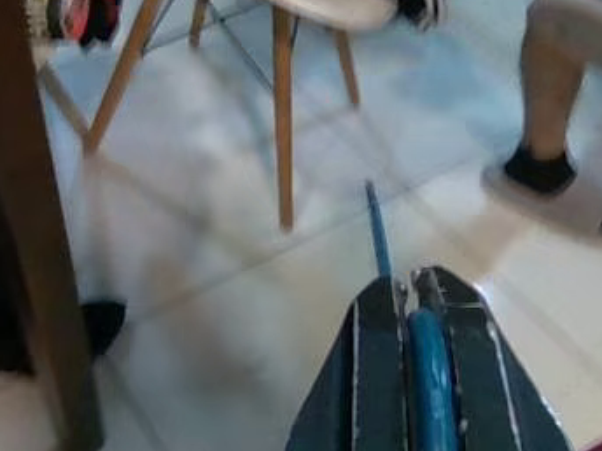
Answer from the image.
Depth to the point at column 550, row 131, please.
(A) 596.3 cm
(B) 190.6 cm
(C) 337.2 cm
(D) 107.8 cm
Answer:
D
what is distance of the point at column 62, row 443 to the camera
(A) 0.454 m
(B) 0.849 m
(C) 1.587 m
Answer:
B
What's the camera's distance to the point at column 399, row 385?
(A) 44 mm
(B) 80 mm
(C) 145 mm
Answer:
B
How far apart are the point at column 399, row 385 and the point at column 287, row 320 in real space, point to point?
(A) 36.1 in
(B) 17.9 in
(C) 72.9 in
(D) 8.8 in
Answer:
A
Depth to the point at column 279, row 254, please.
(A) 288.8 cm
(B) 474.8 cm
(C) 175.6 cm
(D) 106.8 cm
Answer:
D
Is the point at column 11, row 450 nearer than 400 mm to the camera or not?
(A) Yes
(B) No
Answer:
B
